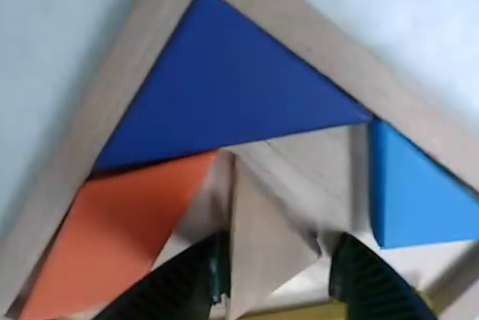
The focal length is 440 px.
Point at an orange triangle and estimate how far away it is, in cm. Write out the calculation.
Position in the image: (119, 233)
Edges: (71, 207), (155, 259)
Size in the image = √((155 − 71)² + (259 − 207)²) = 99 px
True size ≈ 2.6 cm
Distance = focal length × true size / size in the image = 440 × 2.6 / 99 = 11.6 cm
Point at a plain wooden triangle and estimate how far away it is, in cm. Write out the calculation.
Position in the image: (264, 233)
Edges: (230, 240), (314, 245)
Size in the image = √((314 − 230)² + (245 − 240)²) = 84 px
True size ≈ 2.4 cm
Distance = focal length × true size / size in the image = 440 × 2.4 / 84 = 12.6 cm
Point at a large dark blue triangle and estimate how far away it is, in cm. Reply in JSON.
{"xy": [221, 88], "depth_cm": 10.3}
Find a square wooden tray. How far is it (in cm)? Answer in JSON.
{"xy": [54, 186], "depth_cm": 11.3}
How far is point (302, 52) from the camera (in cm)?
10.3
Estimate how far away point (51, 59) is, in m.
0.109
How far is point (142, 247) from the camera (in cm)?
11.9
